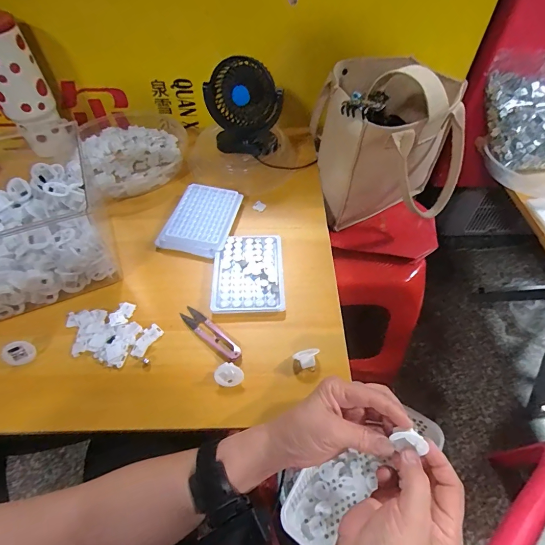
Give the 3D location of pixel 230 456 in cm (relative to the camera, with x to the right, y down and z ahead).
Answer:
(-4.1, 18.0, 33.9)

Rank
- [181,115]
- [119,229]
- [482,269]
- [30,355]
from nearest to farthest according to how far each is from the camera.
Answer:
[30,355] → [119,229] → [181,115] → [482,269]

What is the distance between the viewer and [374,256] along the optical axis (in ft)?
1.969

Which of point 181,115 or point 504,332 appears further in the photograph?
point 504,332

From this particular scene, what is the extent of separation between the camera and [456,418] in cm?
88.1

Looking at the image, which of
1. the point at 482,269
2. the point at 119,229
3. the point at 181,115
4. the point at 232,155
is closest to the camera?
the point at 119,229

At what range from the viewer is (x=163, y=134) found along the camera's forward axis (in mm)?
678

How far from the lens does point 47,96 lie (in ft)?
1.893

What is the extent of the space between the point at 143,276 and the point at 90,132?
0.360m

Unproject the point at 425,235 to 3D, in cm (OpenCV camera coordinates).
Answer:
(27.8, -6.7, 62.7)

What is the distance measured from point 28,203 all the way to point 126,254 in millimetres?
140

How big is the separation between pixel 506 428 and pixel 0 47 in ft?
4.160

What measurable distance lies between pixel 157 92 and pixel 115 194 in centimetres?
23.1

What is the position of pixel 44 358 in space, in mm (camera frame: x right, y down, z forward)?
(-279, 105, 423)

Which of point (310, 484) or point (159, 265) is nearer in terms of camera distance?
point (159, 265)

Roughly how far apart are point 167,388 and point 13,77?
1.767ft

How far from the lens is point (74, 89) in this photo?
0.640 m

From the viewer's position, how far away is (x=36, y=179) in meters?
0.486

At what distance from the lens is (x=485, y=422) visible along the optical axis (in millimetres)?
873

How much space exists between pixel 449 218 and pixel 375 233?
628mm

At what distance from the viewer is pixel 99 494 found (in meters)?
0.319

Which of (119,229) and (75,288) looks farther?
(119,229)

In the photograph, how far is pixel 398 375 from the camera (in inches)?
37.14
